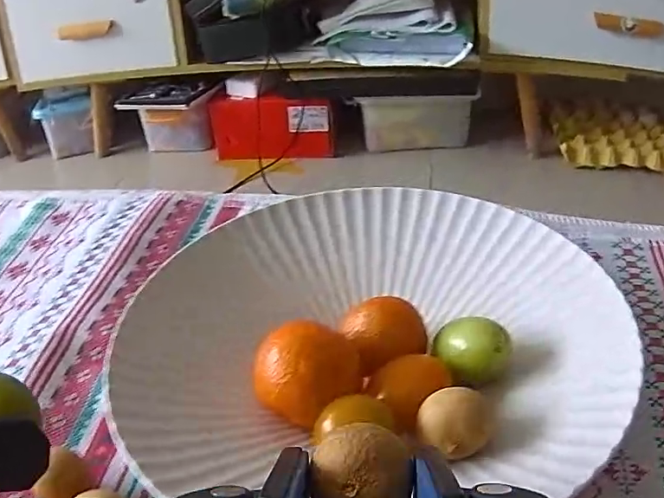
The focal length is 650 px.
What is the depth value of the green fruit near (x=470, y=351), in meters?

~0.249 m

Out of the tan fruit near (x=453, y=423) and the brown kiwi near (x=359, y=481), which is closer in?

the brown kiwi

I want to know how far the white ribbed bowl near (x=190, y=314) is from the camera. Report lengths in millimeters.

~283 mm

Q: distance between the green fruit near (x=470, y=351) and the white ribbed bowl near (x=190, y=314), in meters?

~0.124 m

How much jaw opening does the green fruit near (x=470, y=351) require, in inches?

~1.1 in

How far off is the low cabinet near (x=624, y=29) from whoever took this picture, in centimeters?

~94.1 cm

